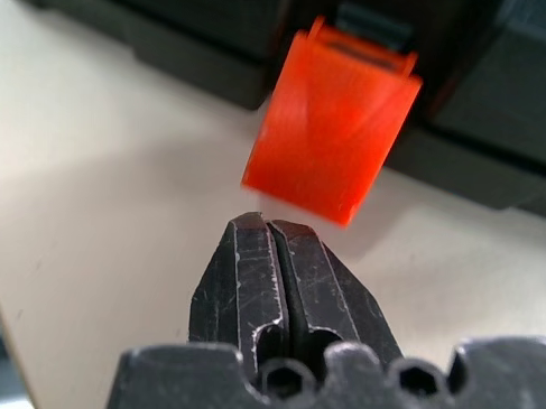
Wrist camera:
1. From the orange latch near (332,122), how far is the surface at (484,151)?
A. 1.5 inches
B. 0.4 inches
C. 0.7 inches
A
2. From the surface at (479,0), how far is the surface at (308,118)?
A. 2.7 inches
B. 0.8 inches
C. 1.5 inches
C
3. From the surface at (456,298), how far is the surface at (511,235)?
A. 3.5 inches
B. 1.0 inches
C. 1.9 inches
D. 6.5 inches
B
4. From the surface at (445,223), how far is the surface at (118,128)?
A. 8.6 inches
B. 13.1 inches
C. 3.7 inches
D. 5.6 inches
C
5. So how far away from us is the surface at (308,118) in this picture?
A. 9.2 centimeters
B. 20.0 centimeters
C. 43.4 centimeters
A
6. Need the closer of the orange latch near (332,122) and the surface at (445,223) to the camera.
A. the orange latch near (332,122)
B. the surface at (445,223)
A
